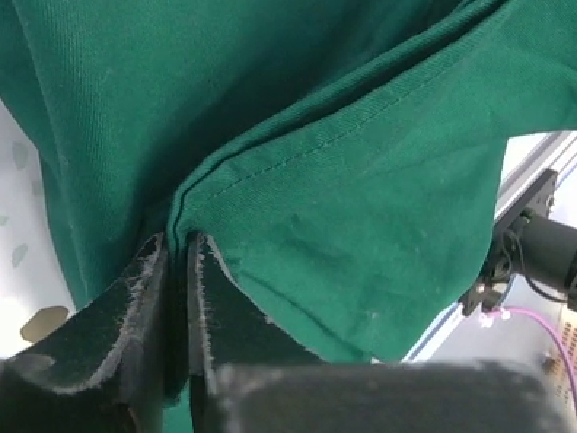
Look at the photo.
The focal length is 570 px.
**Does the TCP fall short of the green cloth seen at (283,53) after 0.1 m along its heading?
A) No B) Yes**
A) No

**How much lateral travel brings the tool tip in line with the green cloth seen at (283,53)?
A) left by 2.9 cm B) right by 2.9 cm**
B) right by 2.9 cm

